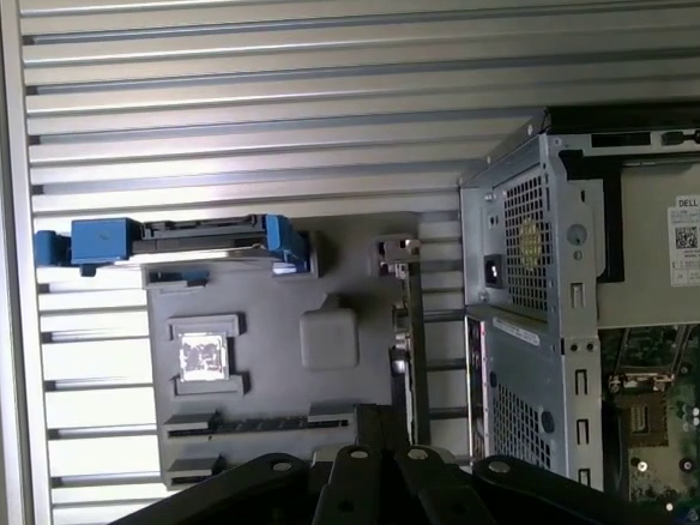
lens-to-blue-tabbed hard drive seen at (x=199, y=240) distance (millimeters): 224
straight-line distance the surface at (x=253, y=85) to the fixture seen at (x=273, y=281) (millimeters): 156
the fixture seen at (x=273, y=281) or the surface at (x=338, y=326) farther away: fixture seen at (x=273, y=281)
the surface at (x=688, y=154) or the surface at (x=50, y=19) farther away: surface at (x=50, y=19)
distance from camera to the surface at (x=89, y=207) (millimeters): 377
depth to the surface at (x=337, y=100) (millimeters): 377
the surface at (x=253, y=85) range from camera (millimeters): 377
